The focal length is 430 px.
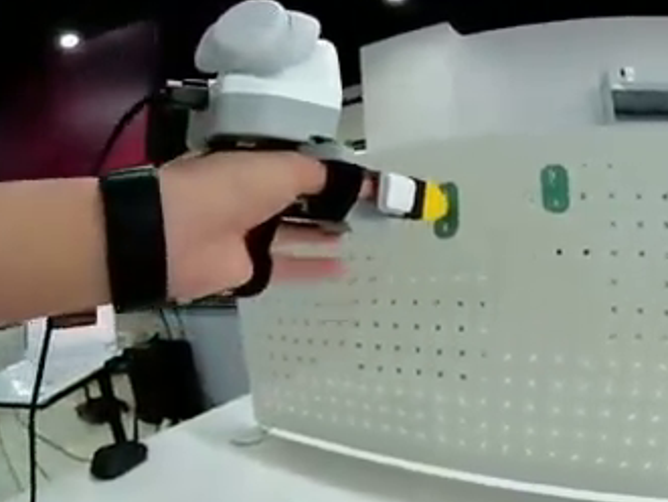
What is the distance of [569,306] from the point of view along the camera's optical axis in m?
0.347

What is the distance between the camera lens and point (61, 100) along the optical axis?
71.1cm

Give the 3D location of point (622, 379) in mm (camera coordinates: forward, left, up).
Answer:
(314, -263, -108)

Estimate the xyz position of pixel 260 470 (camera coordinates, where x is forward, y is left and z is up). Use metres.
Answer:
(0.494, 0.103, -0.276)

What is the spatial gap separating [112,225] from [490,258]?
1.116ft

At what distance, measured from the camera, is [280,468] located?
49.5 cm

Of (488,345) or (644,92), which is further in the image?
(644,92)

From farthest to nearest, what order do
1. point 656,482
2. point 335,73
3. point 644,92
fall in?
point 644,92, point 656,482, point 335,73

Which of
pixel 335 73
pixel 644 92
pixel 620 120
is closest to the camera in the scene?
pixel 335 73

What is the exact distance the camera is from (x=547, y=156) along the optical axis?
0.354m

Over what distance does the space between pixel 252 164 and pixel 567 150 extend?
11.53 inches

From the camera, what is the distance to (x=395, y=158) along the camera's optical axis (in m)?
0.451

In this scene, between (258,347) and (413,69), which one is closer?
(258,347)

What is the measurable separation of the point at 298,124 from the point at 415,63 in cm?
292.9

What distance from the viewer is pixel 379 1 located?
2.963 metres

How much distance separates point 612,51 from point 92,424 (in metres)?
4.387

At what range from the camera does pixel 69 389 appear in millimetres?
620

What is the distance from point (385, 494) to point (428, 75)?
9.215 feet

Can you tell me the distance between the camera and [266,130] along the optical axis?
0.639ft

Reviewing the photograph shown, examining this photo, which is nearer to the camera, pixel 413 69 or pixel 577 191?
pixel 577 191

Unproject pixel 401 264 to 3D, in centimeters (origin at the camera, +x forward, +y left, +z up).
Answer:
(45.5, -7.2, -1.4)

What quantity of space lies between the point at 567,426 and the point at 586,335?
0.314ft

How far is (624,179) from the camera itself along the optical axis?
1.020 feet
